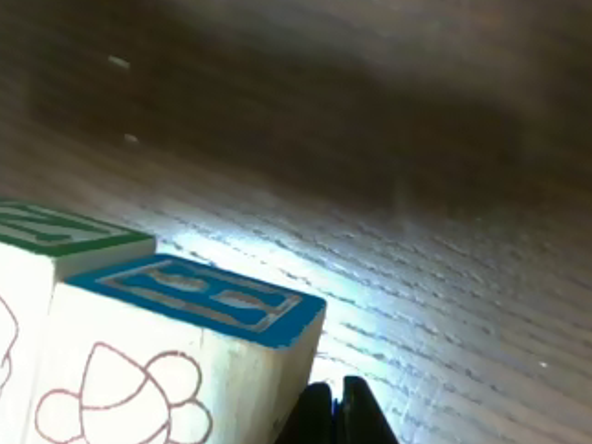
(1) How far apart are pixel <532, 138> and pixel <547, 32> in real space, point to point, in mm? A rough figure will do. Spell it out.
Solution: twenty-one millimetres
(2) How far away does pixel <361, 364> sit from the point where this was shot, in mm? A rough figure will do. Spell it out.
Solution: one hundred thirty-seven millimetres
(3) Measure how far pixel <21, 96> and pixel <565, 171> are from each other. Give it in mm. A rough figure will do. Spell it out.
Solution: one hundred twenty-five millimetres
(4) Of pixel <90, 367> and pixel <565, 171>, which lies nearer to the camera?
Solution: pixel <90, 367>
